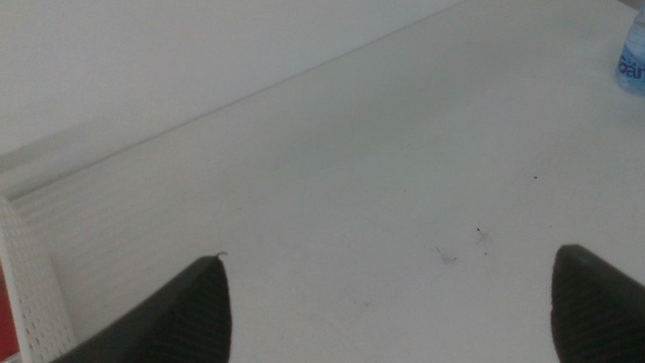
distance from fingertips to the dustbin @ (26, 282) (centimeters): 42.2
